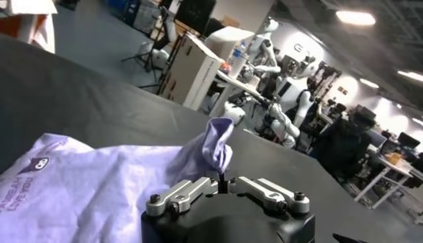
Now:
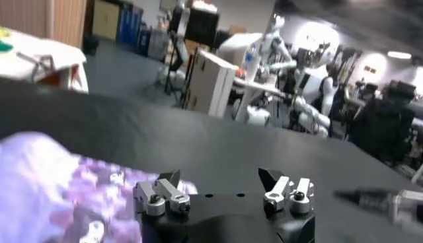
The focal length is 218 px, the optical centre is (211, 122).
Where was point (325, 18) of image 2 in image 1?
[314, 33]
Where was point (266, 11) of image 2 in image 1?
[262, 11]
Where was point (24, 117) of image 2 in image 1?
out of view
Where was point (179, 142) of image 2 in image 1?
[144, 127]
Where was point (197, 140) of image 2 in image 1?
[165, 129]
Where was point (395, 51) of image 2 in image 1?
[366, 79]
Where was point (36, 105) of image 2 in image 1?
out of view
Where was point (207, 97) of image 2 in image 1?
[186, 84]
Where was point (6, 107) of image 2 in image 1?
out of view
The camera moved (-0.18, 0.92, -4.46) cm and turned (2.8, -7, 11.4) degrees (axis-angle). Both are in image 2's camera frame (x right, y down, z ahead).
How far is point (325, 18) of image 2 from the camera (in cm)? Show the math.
In image 1: (314, 33)
Lens distortion: small
With the camera's turn undone = (314, 33) rotated by (-2.8, 7, -11.4) degrees = (326, 18)
Disparity in x = 326 - 325 = 1 px, too small to triangulate
Depth by eye ≈ 548.2 cm
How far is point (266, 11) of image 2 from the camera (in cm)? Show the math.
In image 1: (262, 11)
Lens distortion: small
With the camera's turn undone = (262, 11) rotated by (-2.8, 7, -11.4) degrees = (267, 10)
Disparity in x = 267 - 266 = 1 px, too small to triangulate
Depth by eye ≈ 586.8 cm
